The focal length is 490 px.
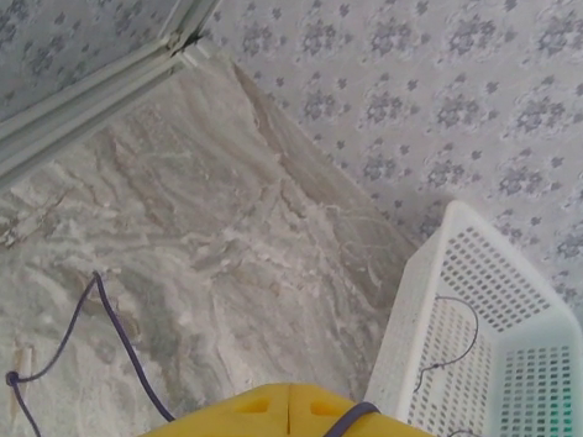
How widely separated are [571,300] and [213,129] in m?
0.52

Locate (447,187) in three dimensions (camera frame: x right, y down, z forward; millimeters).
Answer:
(202, -41, 632)

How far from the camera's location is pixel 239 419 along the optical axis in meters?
0.07

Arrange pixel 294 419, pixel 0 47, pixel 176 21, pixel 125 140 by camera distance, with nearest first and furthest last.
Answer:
pixel 294 419, pixel 0 47, pixel 125 140, pixel 176 21

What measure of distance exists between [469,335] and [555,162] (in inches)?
9.84

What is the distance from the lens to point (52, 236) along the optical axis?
0.39 metres

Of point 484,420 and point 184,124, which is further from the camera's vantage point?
point 484,420

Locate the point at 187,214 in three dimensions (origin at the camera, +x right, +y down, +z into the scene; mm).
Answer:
(-104, -4, 479)

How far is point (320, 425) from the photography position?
0.07 meters

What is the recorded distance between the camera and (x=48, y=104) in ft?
1.52

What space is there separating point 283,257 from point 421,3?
0.31 meters

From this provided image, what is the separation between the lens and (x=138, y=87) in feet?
1.73

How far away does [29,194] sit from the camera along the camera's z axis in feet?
1.29

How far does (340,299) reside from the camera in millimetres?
552

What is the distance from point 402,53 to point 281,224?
0.24 metres

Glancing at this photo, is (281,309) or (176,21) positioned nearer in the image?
(281,309)

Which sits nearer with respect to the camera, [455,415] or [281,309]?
[281,309]

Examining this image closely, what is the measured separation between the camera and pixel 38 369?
0.34 m

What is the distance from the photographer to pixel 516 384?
620 mm

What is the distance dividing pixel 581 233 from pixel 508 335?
17.2 cm

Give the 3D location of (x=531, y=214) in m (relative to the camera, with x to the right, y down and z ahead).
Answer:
(0.298, -0.005, 0.607)

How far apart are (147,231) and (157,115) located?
0.460 ft

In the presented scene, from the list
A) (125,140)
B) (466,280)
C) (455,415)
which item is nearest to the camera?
(125,140)
